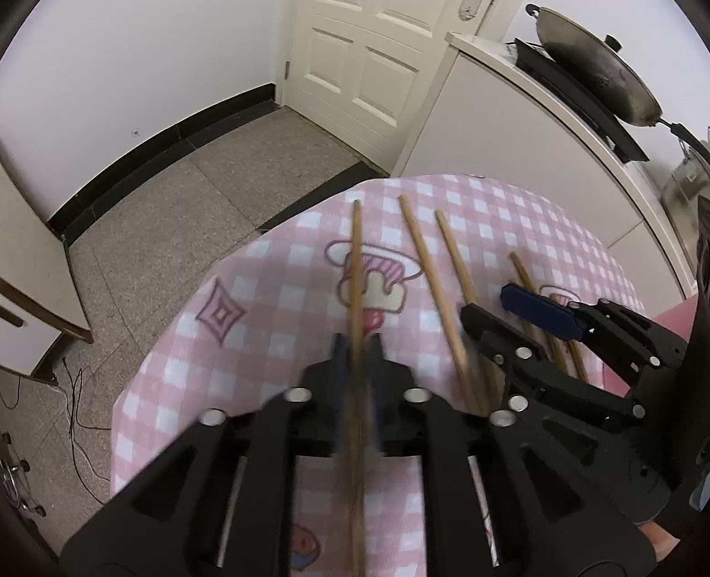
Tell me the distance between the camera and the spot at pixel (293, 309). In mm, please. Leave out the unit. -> 130
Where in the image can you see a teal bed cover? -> can't see any teal bed cover
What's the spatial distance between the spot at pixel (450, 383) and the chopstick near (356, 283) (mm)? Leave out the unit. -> 71
